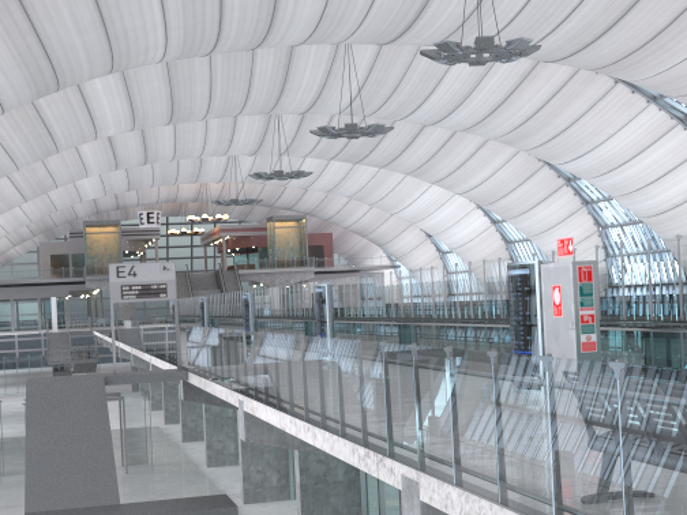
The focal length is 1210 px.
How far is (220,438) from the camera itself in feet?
163

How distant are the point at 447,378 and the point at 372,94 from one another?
55.8m

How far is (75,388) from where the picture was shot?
27.1m

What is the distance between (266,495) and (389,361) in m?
30.0

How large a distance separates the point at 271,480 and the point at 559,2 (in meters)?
20.8

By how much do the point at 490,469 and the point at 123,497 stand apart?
35488mm

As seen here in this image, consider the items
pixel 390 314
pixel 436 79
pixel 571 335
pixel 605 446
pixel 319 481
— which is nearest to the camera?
pixel 605 446

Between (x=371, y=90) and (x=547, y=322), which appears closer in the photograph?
(x=547, y=322)

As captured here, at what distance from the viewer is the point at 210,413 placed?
49.6m

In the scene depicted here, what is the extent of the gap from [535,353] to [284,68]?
45610mm

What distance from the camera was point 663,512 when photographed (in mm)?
5907

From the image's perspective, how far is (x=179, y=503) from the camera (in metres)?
22.1

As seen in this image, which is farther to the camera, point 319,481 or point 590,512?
point 319,481

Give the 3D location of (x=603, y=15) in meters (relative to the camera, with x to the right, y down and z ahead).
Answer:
(10.03, -9.35, 46.33)

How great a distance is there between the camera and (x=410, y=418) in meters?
10.3

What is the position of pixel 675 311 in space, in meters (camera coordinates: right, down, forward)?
(5.09, 0.82, 18.22)

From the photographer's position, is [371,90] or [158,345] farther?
[371,90]

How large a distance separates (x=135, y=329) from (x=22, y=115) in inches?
662

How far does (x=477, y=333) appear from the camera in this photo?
74.1ft

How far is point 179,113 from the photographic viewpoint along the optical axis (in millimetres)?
63454

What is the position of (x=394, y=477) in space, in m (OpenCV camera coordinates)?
(0.46, 2.00, 10.90)

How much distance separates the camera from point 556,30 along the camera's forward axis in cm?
4765

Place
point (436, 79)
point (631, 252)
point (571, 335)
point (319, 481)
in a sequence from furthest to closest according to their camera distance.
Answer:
1. point (436, 79)
2. point (319, 481)
3. point (631, 252)
4. point (571, 335)
